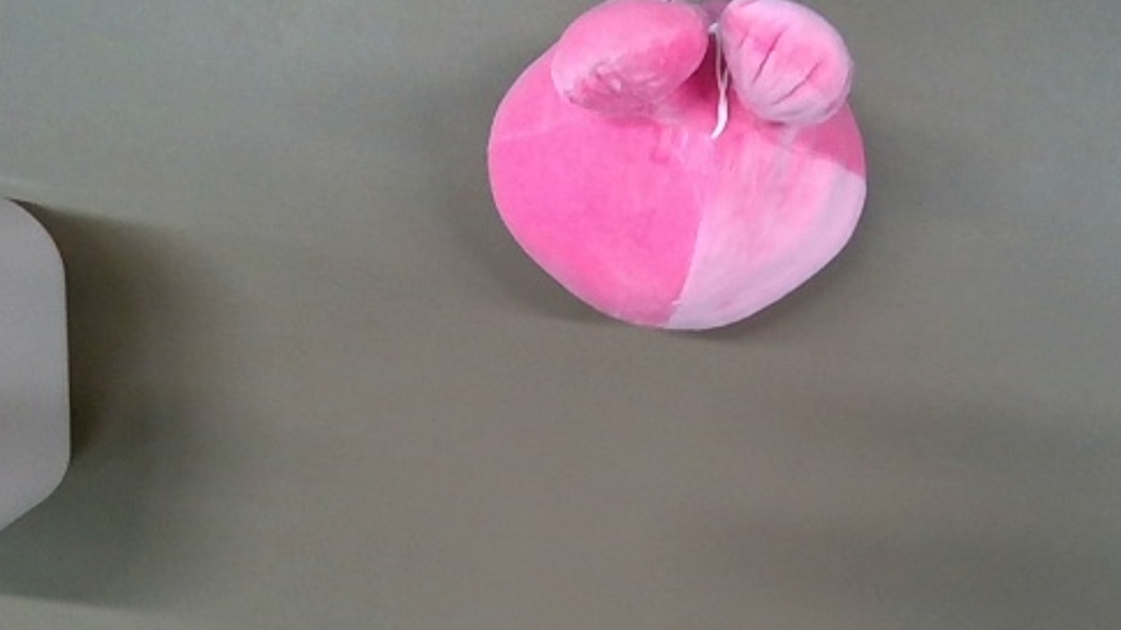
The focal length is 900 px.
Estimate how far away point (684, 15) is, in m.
0.321
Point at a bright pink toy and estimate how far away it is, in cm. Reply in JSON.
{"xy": [679, 165], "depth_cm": 37.1}
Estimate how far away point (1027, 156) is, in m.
0.502
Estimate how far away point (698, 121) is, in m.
0.363
